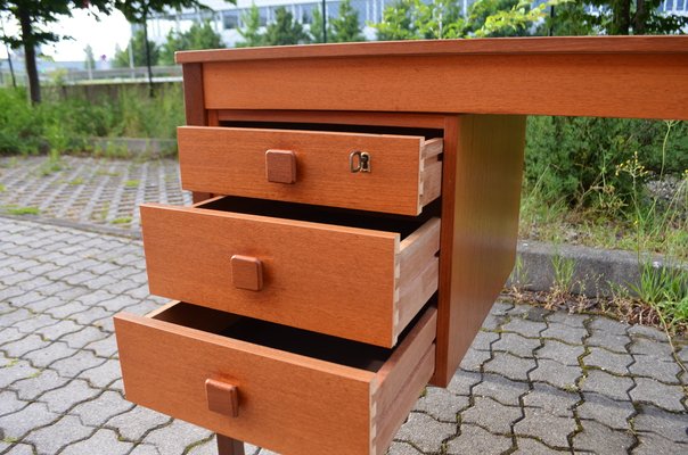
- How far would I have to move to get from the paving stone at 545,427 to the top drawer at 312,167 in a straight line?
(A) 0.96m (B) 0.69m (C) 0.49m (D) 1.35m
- (A) 0.96m
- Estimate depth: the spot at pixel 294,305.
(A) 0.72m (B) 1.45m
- (B) 1.45m
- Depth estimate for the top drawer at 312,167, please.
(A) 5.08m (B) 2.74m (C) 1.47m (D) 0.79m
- (C) 1.47m
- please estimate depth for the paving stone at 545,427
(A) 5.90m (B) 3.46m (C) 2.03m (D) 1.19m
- (C) 2.03m
